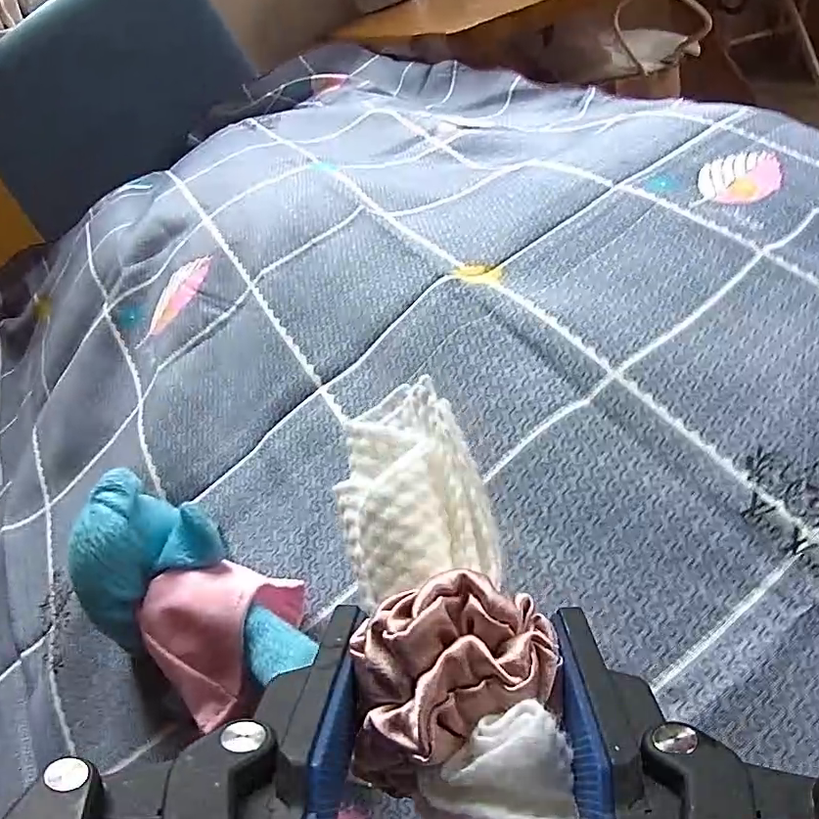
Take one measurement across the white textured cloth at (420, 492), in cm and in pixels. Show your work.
Actual span ≈ 3.1 cm
Edge pixels: (339, 517), (480, 475)
Span in pixels = √((480 - 339)² + (517 - 475)²) = 147 px
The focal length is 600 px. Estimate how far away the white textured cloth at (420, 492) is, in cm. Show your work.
Distance from the camera = focal length · actual span / span in pixels = 600 · 3.1 / 147 = 12.7 cm
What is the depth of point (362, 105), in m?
0.53
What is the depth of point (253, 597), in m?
0.20
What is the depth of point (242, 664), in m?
0.20
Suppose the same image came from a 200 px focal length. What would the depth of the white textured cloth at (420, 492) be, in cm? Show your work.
Distance from the camera = focal length · actual span / span in pixels = 200 · 3.1 / 147 = 4.2 cm
